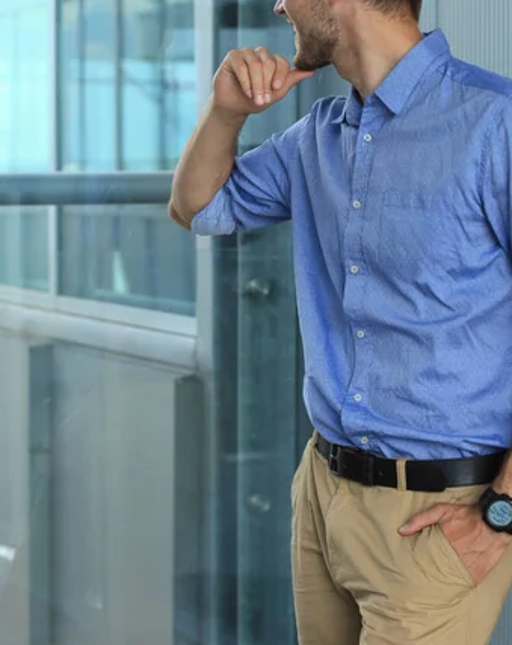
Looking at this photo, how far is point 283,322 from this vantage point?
104 inches

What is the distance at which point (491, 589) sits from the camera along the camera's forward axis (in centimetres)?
183

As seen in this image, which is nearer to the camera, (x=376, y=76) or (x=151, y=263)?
(x=376, y=76)

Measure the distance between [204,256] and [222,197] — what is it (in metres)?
0.49

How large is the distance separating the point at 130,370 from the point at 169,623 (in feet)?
1.61

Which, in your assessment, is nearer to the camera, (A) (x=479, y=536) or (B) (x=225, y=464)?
(A) (x=479, y=536)

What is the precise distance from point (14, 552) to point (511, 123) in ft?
4.15

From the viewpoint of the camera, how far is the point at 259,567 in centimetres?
267

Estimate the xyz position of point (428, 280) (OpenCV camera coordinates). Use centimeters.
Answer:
(22, -5, 177)

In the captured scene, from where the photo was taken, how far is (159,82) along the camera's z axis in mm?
2491

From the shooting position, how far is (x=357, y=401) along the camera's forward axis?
1.84m

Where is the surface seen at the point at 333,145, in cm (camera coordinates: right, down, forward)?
(11, -25, 196)

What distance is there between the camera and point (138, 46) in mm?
2480

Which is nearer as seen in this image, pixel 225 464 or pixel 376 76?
pixel 376 76

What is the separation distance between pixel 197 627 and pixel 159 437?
38 centimetres

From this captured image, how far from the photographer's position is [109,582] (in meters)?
2.55

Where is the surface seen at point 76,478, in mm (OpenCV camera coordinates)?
(-327, 283, 2506)

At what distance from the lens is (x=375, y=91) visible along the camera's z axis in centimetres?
184

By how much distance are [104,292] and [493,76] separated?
3.11ft

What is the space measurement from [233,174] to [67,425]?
0.66 meters

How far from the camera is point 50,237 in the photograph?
2.47 m
